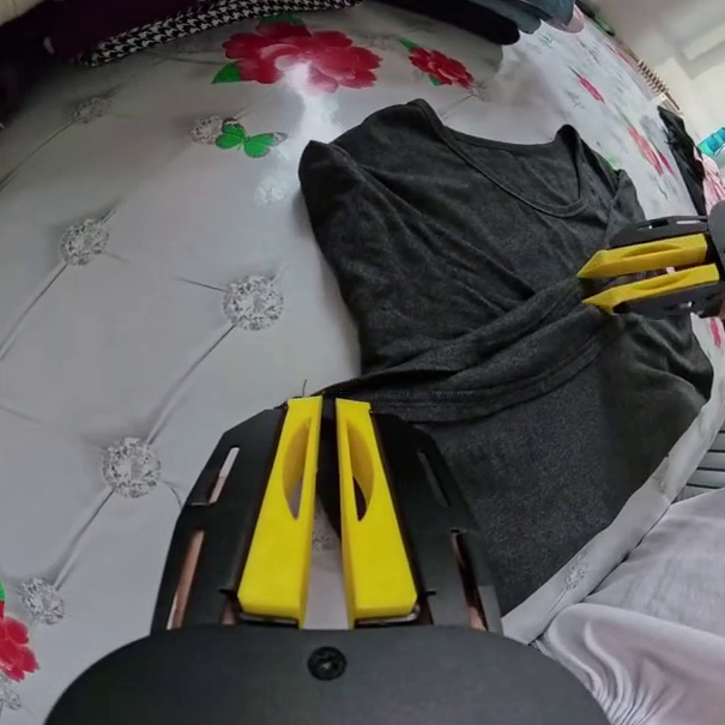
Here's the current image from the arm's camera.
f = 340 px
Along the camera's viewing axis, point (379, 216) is 24.8cm out.
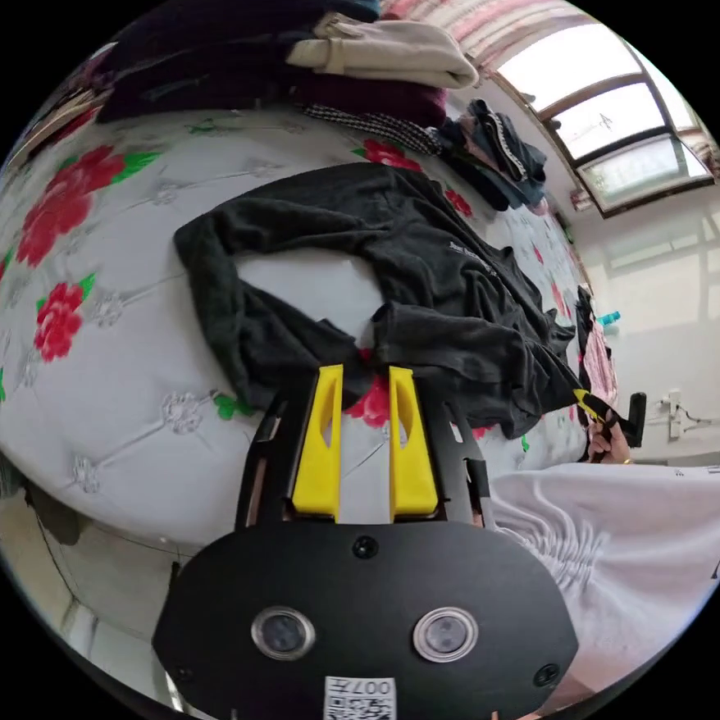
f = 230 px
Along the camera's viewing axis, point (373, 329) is 29.2cm out.
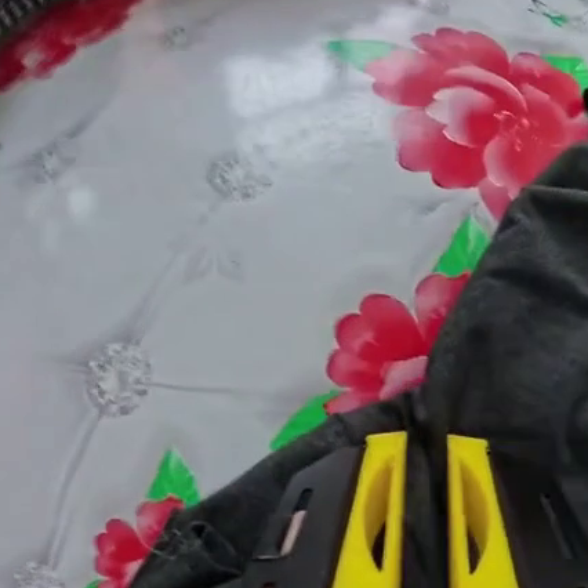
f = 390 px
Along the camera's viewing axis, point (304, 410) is 21.4cm out.
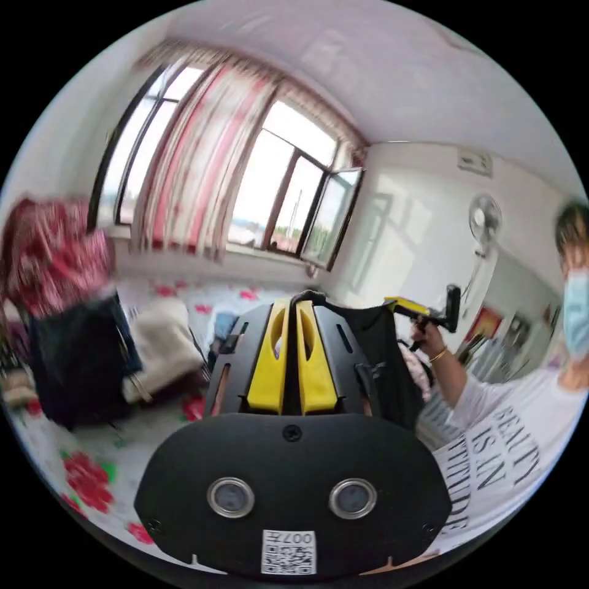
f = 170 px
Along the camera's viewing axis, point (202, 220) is 166.4cm out.
